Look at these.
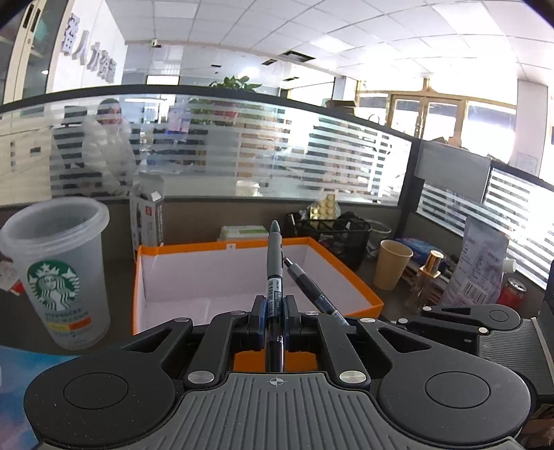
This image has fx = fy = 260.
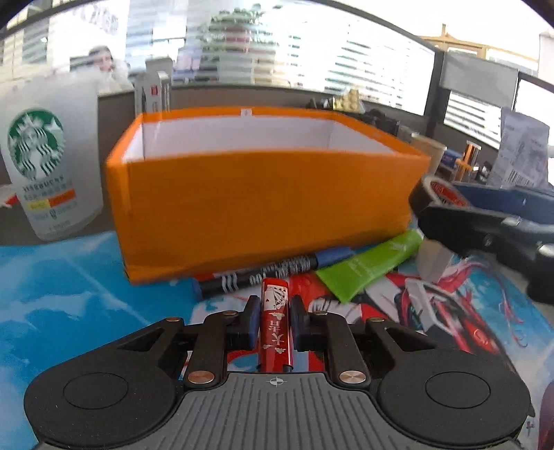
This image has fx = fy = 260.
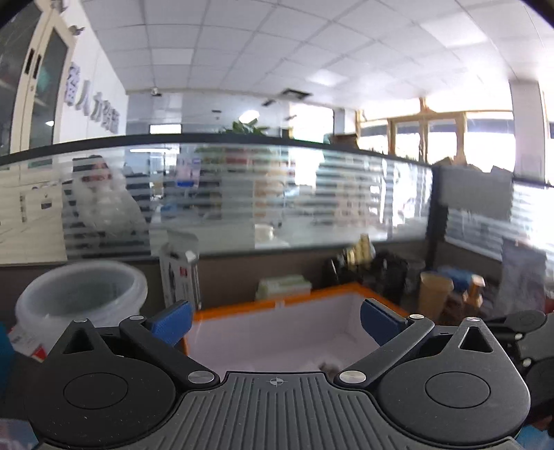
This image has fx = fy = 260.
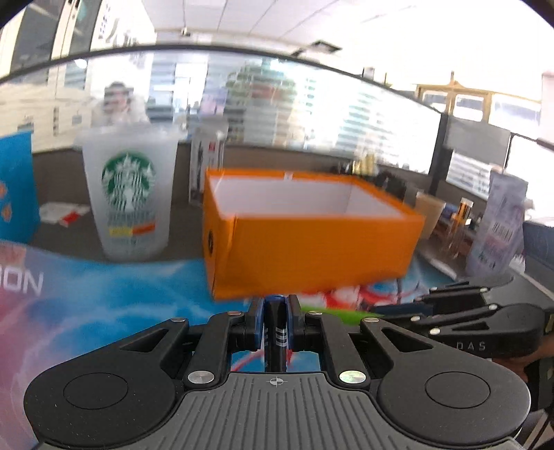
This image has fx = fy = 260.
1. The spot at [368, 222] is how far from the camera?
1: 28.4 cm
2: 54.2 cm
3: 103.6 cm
1
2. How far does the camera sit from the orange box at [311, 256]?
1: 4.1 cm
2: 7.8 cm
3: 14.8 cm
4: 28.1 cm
4
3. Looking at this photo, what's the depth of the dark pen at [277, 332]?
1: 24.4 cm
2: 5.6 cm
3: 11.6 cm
3
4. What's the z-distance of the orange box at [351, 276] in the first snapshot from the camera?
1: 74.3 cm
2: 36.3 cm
2
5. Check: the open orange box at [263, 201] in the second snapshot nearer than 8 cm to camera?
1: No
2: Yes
1
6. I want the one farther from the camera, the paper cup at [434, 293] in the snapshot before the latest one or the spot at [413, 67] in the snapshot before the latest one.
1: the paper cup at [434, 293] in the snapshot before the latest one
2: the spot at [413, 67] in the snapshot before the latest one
2
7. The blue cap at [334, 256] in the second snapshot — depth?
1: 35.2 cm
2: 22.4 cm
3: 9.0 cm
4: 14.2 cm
2
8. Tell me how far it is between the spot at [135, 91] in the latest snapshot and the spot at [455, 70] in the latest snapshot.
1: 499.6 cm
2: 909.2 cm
1
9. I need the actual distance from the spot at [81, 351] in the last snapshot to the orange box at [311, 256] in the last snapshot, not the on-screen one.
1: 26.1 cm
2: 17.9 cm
1
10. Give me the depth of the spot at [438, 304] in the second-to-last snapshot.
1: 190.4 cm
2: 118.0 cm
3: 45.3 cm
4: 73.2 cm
3
